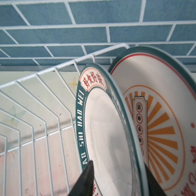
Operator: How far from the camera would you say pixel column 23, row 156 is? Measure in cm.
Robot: Maybe 24.1cm.
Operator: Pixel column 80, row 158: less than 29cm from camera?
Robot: yes
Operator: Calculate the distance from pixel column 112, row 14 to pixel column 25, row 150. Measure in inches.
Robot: Somewhere around 11.8in.
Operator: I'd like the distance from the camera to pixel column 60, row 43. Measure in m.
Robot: 0.276m, roughly.
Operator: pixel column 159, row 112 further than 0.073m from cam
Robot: yes
